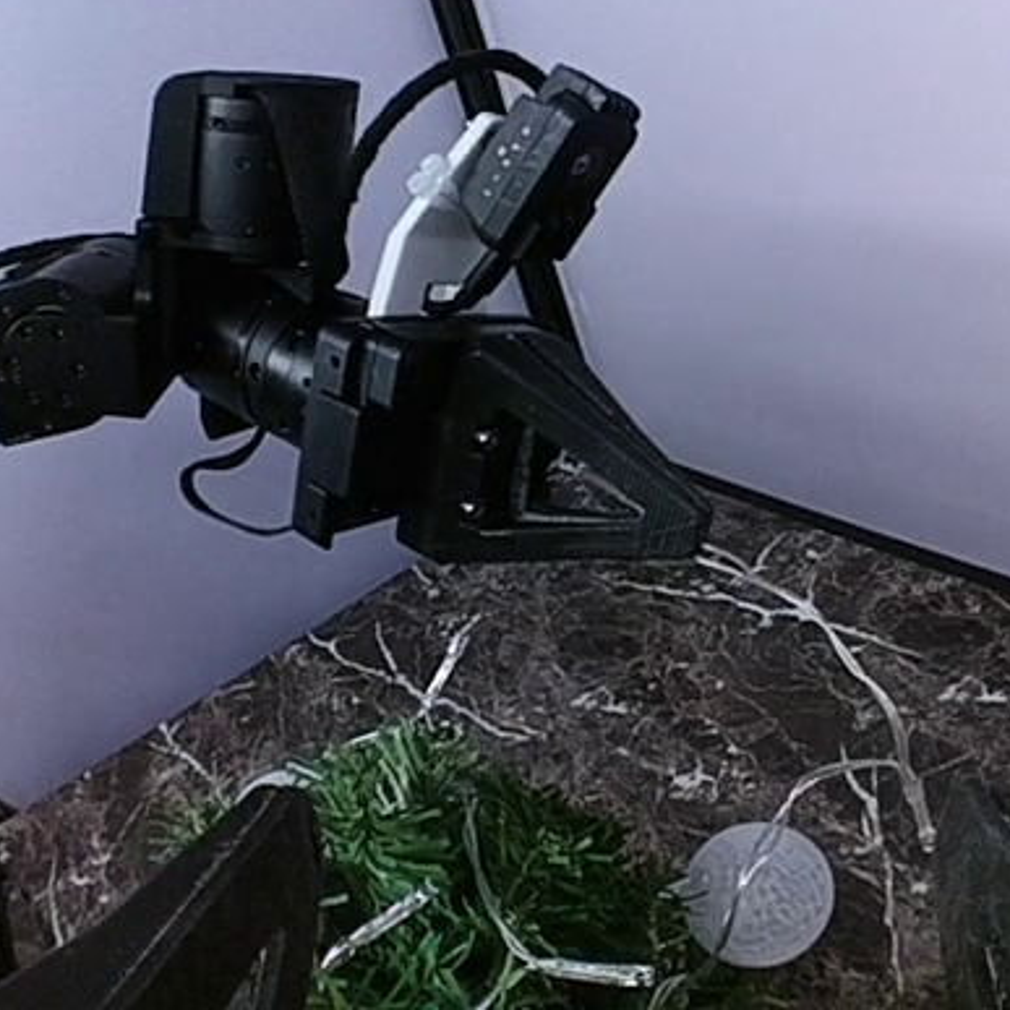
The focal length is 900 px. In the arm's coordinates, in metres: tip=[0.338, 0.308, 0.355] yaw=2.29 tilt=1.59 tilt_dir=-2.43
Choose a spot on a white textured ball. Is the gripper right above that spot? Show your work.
White textured ball: pixel (784, 912)
Where the gripper would land: below the picture
Offset right in the picture ~ 0.010 m
Offset up in the picture ~ 0.088 m
Picture right, in the arm's axes = (cos(yaw), sin(yaw)) = (cos(2.29), sin(2.29)) = (-0.659, 0.752)
Picture up, in the arm's axes = (-sin(yaw), cos(yaw)) = (-0.752, -0.659)
Move = offset right * picture right + offset up * picture up = 0.010 * (-0.659, 0.752) + 0.088 * (-0.752, -0.659) = (-0.073, -0.050) m
New position = tip + move = (0.338, 0.308) + (-0.073, -0.050) = (0.265, 0.258) m
Distance to move = sqrt((-0.073)**2 + (-0.050)**2) = 0.088 m
Lined up (within 0.02 m)? 0.088 >= 0.02, so no
